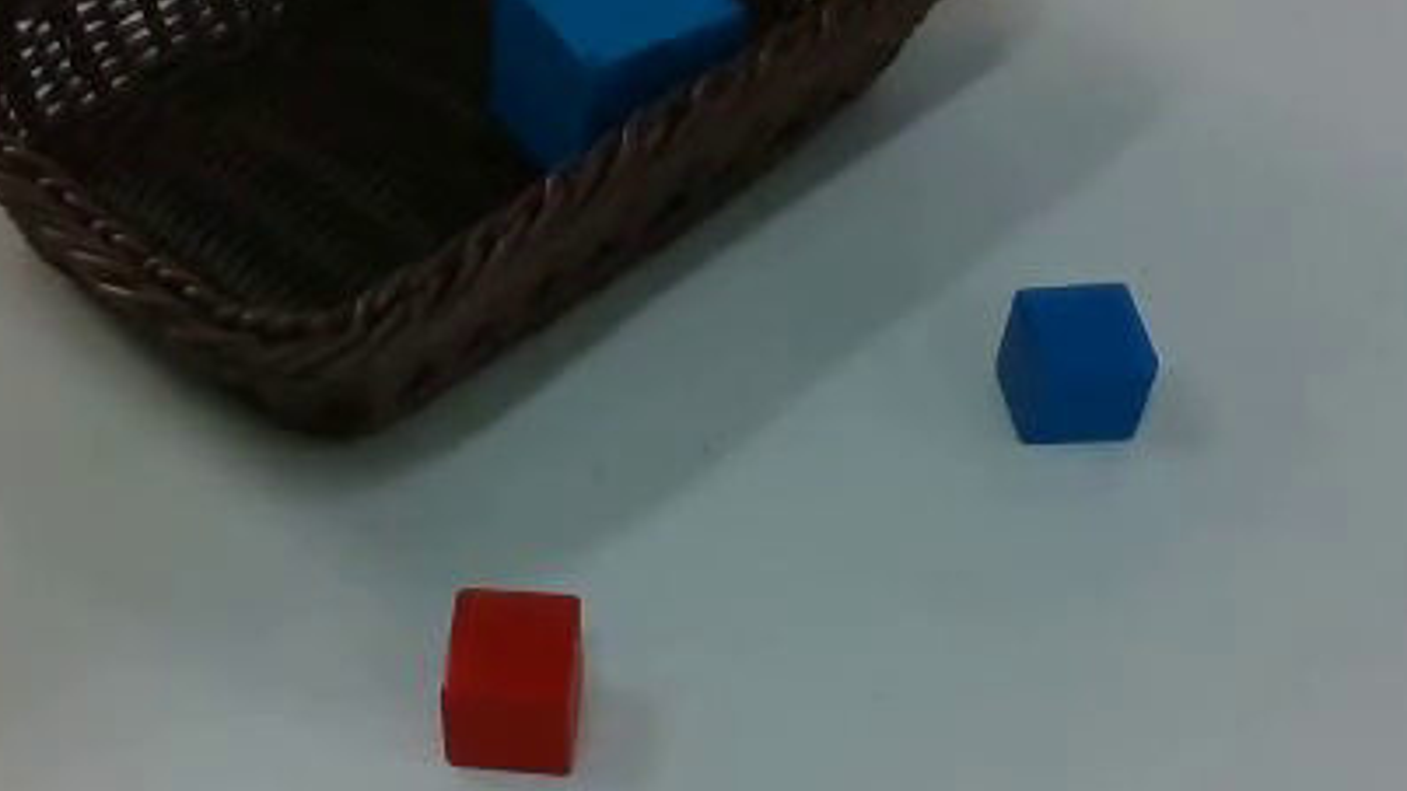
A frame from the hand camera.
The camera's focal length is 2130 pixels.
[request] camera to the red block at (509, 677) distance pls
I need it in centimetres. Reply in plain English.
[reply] The distance between the lens and the red block at (509, 677) is 46.1 centimetres.
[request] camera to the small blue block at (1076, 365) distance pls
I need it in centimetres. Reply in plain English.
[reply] The distance between the lens and the small blue block at (1076, 365) is 52.8 centimetres.
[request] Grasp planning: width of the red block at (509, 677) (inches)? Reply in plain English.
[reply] Measured across, the red block at (509, 677) comes to 1.2 inches.
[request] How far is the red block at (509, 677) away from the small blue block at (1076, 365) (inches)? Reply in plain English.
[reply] From the red block at (509, 677) to the small blue block at (1076, 365) it is 6.8 inches.
